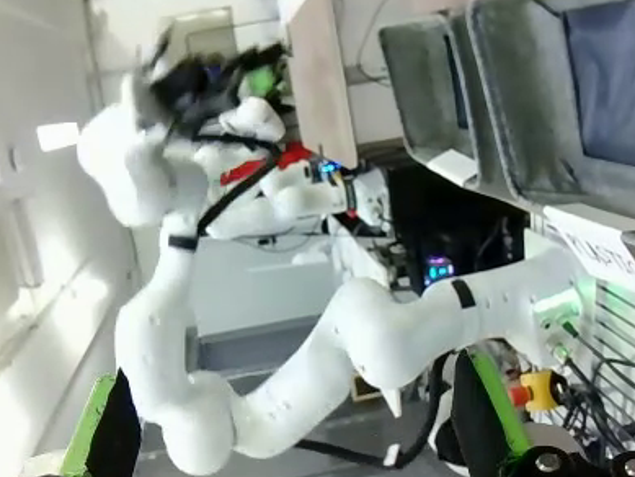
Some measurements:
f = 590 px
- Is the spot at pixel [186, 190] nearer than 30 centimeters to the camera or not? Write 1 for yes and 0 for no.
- 0
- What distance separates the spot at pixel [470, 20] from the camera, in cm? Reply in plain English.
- The spot at pixel [470, 20] appears at a camera distance of 58 centimeters.
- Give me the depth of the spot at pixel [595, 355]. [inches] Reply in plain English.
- Along the camera's viewing axis, the spot at pixel [595, 355] is 35 inches out.
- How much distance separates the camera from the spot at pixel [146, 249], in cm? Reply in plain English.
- The spot at pixel [146, 249] appears at a camera distance of 599 centimeters.
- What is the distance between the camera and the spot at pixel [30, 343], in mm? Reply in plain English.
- The spot at pixel [30, 343] lies at roughly 2955 millimeters from the camera.
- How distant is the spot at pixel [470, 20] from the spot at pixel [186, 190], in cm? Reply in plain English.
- The spot at pixel [470, 20] lies at a distance from the spot at pixel [186, 190] of about 48 centimeters.
